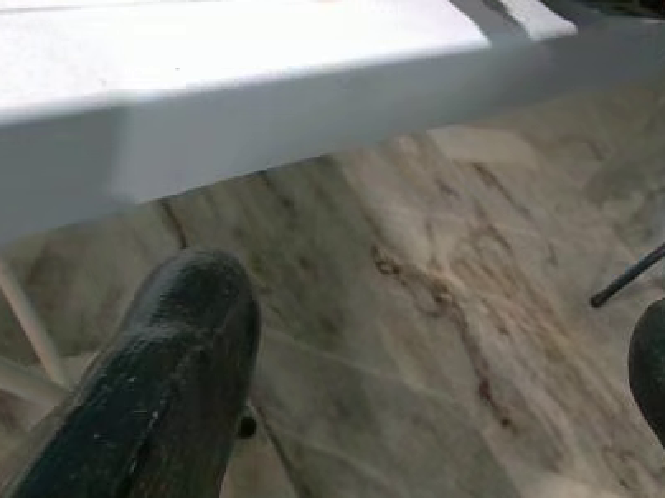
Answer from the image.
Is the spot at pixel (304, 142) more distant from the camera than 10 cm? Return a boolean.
true
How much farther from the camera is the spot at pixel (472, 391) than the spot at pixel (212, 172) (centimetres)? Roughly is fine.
81 cm
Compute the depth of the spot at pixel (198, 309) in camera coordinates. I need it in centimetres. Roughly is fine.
8 cm
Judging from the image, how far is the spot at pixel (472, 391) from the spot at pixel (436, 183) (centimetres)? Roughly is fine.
42 cm
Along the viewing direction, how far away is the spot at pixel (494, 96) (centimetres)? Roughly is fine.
24 cm
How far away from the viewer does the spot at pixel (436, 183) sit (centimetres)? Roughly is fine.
124 cm
